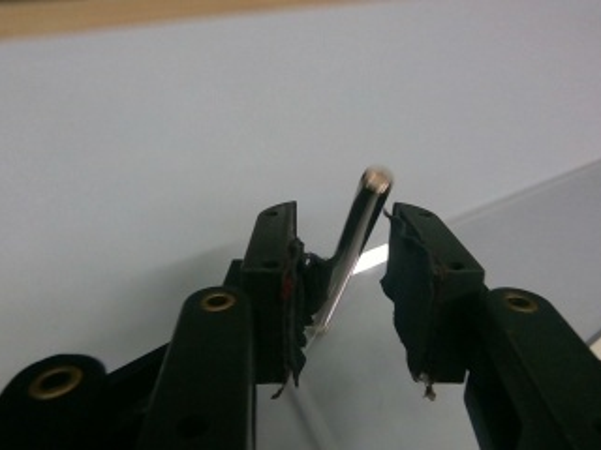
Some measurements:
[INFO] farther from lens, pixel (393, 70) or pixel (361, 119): pixel (393, 70)
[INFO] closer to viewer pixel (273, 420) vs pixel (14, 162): pixel (273, 420)
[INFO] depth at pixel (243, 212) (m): 0.159
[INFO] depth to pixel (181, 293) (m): 0.136
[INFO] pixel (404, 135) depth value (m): 0.202
